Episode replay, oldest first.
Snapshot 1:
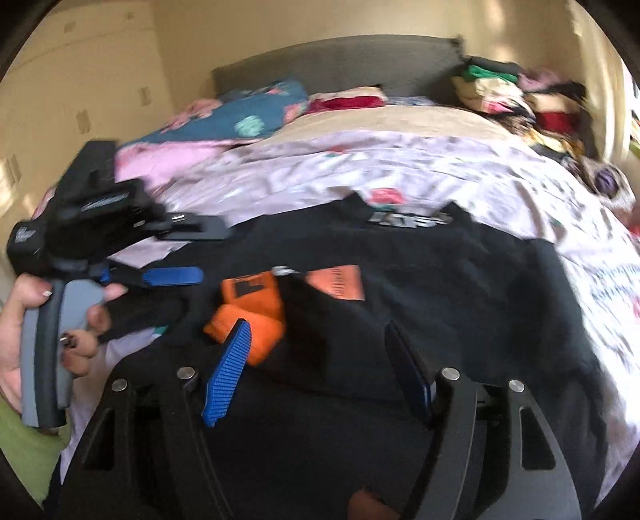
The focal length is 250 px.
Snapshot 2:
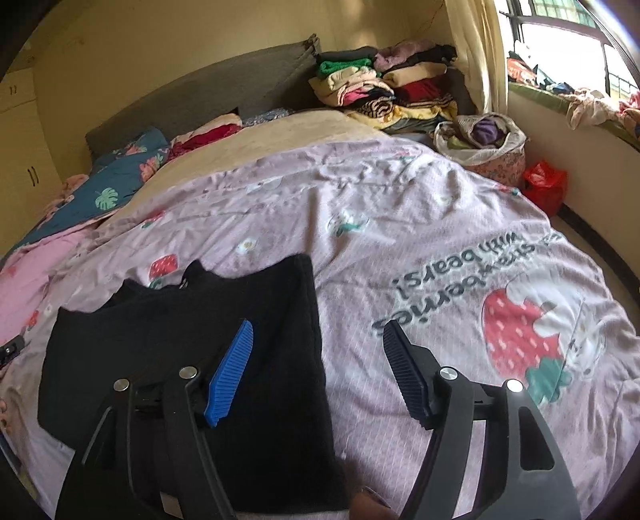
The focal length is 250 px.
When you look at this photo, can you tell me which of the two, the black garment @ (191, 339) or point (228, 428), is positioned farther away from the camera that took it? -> the black garment @ (191, 339)
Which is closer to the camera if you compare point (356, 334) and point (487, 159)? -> point (356, 334)
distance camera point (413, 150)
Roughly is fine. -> 19 inches
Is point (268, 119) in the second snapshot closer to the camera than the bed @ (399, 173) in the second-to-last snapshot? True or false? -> false
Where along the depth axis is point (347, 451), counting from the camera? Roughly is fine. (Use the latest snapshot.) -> 5 inches
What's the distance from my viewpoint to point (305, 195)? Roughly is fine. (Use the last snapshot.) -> 16 inches
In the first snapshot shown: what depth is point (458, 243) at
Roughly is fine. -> 9 inches
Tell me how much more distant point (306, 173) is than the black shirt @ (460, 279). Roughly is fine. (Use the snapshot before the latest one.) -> 10 inches
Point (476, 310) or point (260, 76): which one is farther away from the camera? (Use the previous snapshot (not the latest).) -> point (260, 76)
